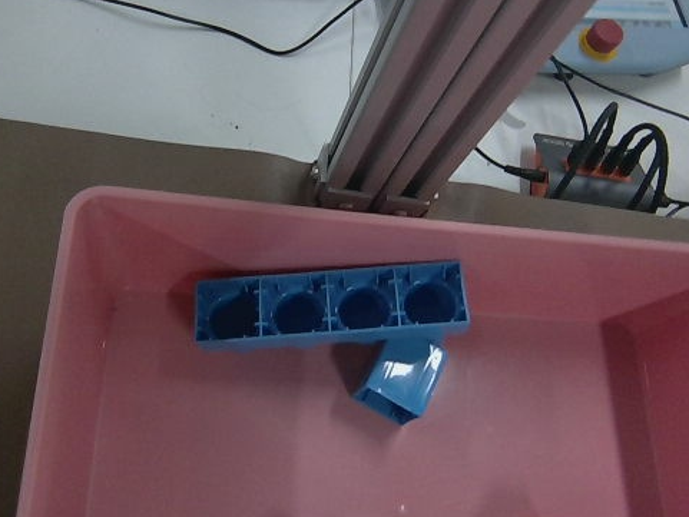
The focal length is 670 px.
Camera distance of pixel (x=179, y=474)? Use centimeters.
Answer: around 32.1 cm
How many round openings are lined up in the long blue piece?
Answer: four
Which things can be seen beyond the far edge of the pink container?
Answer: metal post, black cables, red button, small box with plugs
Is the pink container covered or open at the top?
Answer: The pink container is open at the top.
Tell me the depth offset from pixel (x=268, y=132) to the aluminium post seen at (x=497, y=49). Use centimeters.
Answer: around -26.6 cm
